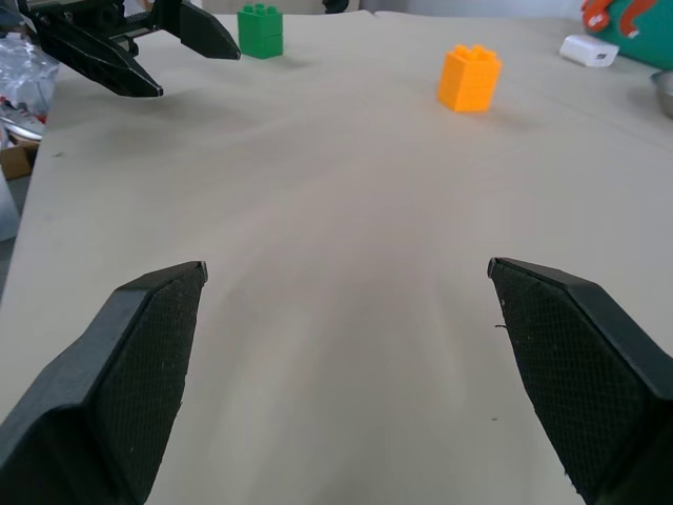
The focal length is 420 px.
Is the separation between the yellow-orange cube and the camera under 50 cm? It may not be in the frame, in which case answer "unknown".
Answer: yes
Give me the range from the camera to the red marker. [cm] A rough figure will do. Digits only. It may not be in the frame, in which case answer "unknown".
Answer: unknown
